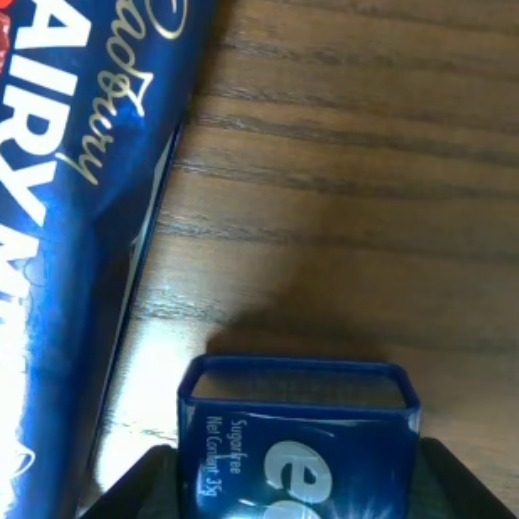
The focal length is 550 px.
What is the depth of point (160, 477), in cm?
8.1
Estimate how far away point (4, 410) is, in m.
0.09
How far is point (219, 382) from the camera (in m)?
0.09
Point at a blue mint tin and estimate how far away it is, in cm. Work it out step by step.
Pixel: (296, 427)
Opposite edges: (180, 472), (410, 472)
Span in pixels = 410 - 180 = 230 px
Real span ~ 3.6 cm
Depth = focal length * real span / span in pixels = 550 * 3.6 / 230 = 8.6 cm
